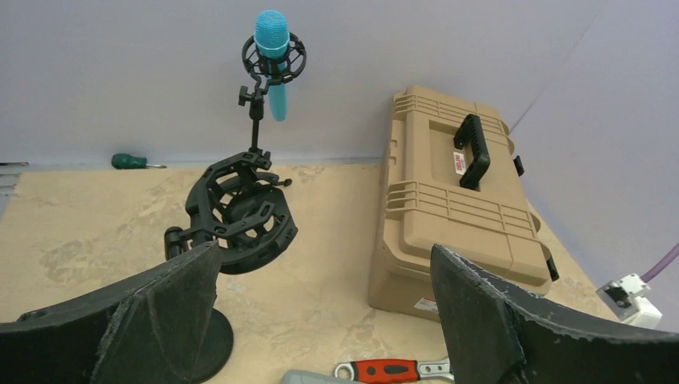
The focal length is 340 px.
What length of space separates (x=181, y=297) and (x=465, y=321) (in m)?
0.089

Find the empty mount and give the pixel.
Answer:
[239, 216]

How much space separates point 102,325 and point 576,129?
0.961m

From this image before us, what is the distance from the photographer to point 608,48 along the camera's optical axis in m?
0.730

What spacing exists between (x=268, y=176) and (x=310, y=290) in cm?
31.5

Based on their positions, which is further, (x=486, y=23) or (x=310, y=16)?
(x=486, y=23)

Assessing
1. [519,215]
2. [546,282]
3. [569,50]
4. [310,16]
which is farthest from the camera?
[569,50]

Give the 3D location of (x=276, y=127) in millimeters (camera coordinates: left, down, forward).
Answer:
(146, -144, 735)

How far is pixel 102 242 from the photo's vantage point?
0.561 meters

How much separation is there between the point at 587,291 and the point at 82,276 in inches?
37.77

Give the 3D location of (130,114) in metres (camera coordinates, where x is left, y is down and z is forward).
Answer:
(0.392, -0.148, 0.624)

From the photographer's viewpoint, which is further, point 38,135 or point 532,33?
point 532,33

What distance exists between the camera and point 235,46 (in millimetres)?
584

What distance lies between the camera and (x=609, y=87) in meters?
0.731

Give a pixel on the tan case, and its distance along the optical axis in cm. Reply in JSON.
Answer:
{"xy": [456, 224], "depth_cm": 47.5}

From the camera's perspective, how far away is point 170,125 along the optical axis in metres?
0.663

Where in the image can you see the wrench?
(388, 370)

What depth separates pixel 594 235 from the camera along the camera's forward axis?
0.774 meters

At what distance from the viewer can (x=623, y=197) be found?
0.715m

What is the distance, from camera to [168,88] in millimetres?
607
